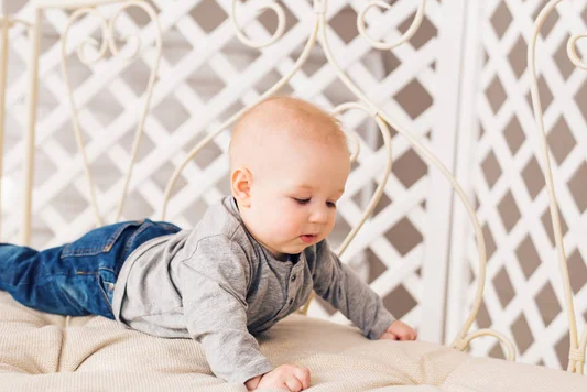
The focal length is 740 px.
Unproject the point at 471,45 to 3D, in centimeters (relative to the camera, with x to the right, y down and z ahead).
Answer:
(42, -36, 175)

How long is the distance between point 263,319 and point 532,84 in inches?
20.9

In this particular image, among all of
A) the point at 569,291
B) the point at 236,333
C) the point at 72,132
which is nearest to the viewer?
the point at 236,333

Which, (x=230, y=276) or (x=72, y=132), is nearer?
(x=230, y=276)

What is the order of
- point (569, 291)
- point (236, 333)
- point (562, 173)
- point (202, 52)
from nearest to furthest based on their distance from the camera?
point (236, 333) < point (569, 291) < point (562, 173) < point (202, 52)

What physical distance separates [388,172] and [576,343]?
449 mm

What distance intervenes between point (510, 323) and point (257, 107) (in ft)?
3.39

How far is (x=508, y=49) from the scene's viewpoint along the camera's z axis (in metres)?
1.69

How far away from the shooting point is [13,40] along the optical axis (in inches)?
79.8

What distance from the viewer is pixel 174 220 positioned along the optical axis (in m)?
2.05

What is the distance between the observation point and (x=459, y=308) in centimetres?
180

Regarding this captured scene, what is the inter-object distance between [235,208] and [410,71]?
92 cm

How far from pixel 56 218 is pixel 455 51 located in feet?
3.89

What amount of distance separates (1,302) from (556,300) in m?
1.57

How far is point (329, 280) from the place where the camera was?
1168 mm

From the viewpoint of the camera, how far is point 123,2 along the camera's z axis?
1745mm

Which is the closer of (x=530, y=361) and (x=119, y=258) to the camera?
(x=119, y=258)

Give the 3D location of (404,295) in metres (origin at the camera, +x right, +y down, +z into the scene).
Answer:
(0.39, 0.35, 2.60)

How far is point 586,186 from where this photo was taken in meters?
2.10

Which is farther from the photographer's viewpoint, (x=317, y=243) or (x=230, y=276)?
(x=317, y=243)

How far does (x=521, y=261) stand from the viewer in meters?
2.25

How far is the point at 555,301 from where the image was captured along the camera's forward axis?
7.04 ft

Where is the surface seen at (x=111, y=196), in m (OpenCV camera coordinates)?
(-0.50, 0.00, 2.03)
